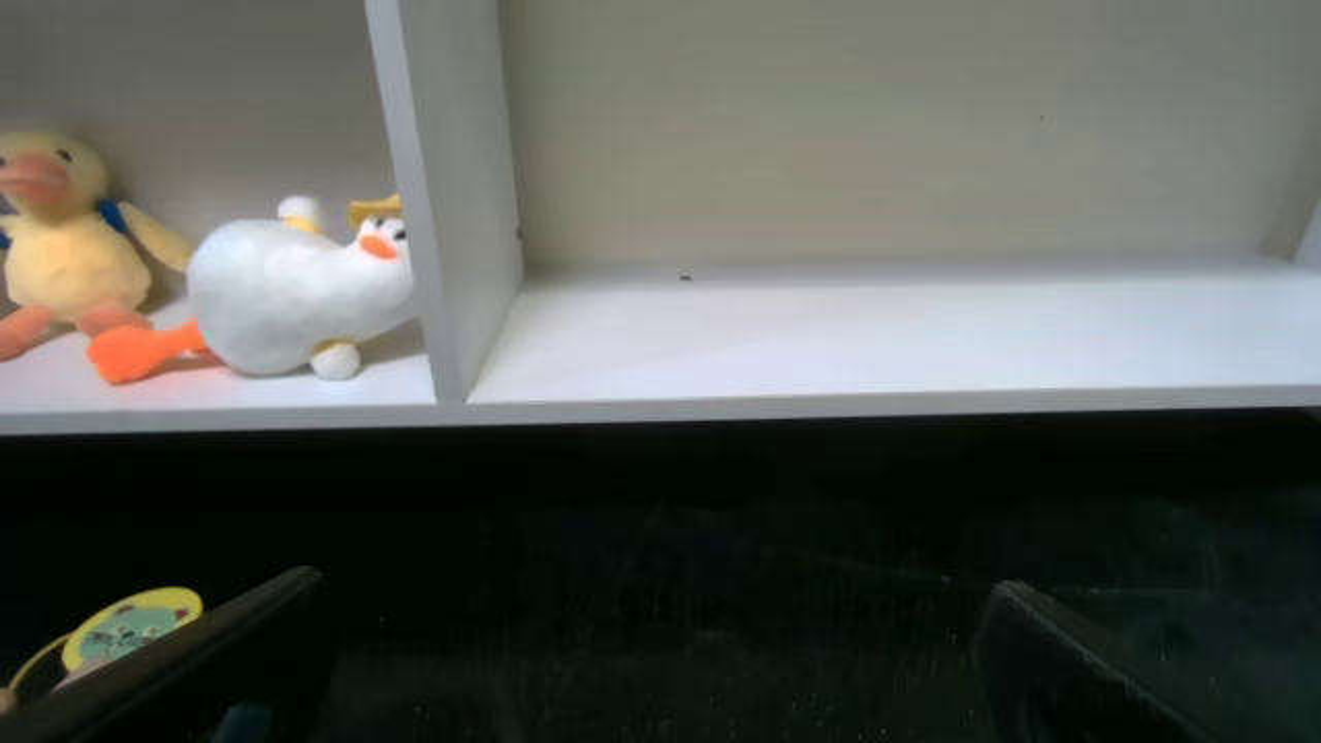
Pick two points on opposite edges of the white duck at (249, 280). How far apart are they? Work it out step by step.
Actual span ≈ 7.5 cm
Edge pixels: (249, 222), (251, 375)
Span in the image = √((251 − 249)² + (375 − 222)²) = 153 px
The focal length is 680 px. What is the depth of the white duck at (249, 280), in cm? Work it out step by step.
Distance from the camera = focal length × actual span / span in the image = 680 × 7.5 / 153 = 33.3 cm
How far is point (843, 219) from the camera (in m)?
0.470
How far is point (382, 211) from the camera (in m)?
0.333
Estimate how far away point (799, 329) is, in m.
0.383
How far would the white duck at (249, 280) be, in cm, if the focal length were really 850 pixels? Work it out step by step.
Distance from the camera = focal length × actual span / span in the image = 850 × 7.5 / 153 = 41.7 cm
